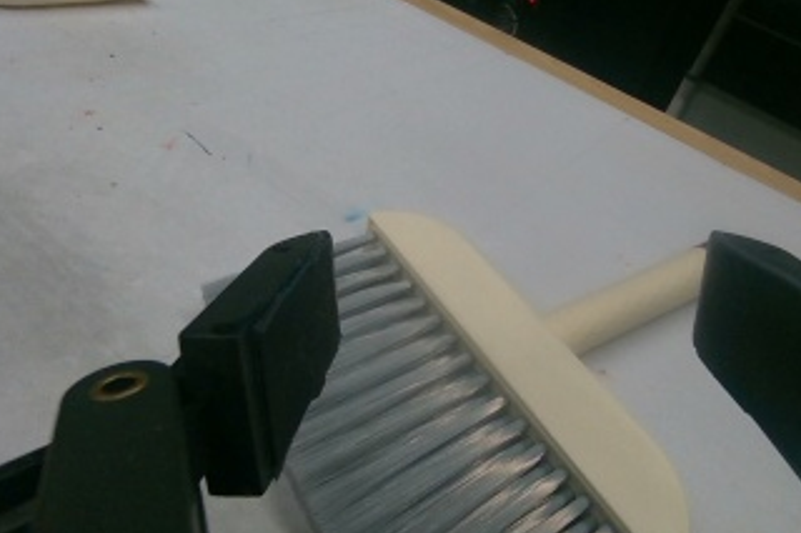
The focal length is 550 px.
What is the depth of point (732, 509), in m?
0.190
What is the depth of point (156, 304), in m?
0.189
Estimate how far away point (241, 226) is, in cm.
22.8
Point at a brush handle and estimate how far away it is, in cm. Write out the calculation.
Position in the image: (624, 306)
Opposite edges: (622, 281), (642, 324)
Apparent size = √((642 − 622)² + (324 − 281)²) = 47 px
Physical size ≈ 2.2 cm
Distance from the camera = focal length × physical size / apparent size = 550 × 2.2 / 47 = 25.7 cm
